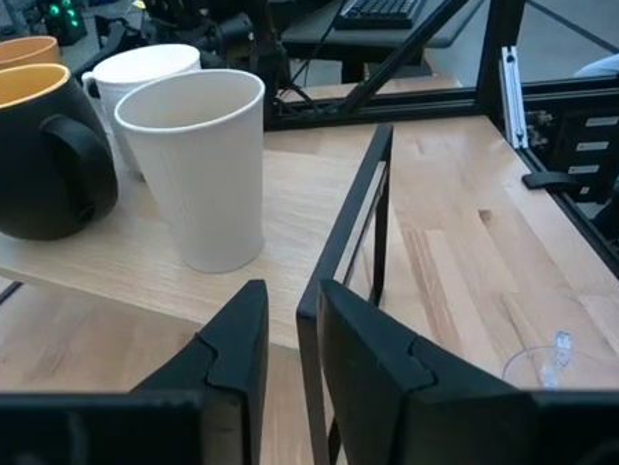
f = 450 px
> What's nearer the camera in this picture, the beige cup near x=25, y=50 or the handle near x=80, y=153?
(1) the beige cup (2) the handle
2
